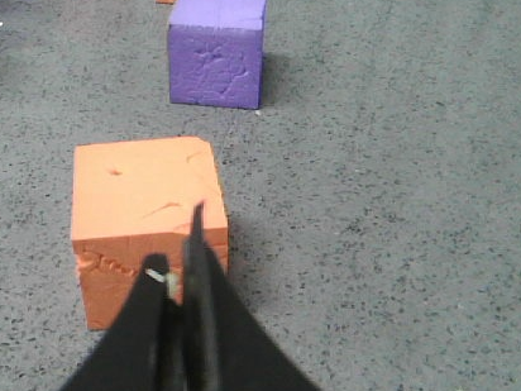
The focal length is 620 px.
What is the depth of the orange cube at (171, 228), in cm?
24.8
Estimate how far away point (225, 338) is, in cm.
8.2
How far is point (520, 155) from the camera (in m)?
0.367
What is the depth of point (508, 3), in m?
0.516
